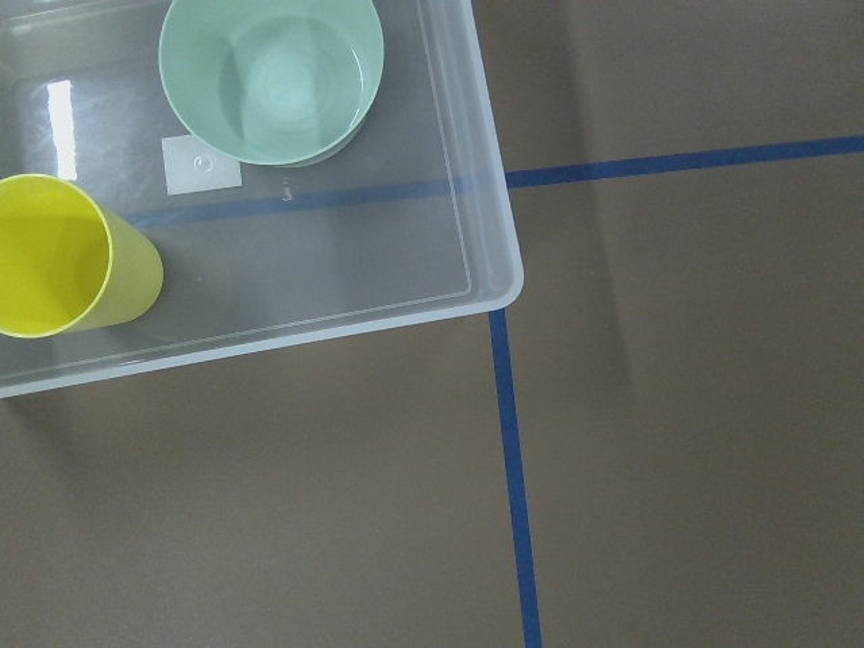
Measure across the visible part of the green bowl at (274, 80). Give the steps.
Real span ≈ 11.8 cm
Edges: (162, 83), (380, 83)
Span in the image = 380 - 162 = 218 px
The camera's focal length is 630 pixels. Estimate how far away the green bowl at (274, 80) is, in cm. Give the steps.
Distance = focal length × real span / span in the image = 630 × 11.8 / 218 = 34.1 cm
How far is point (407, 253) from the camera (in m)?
0.374
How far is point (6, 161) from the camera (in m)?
0.377
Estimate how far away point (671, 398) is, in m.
0.371
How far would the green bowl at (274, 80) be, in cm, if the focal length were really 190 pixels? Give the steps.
Distance = focal length × real span / span in the image = 190 × 11.8 / 218 = 10.3 cm
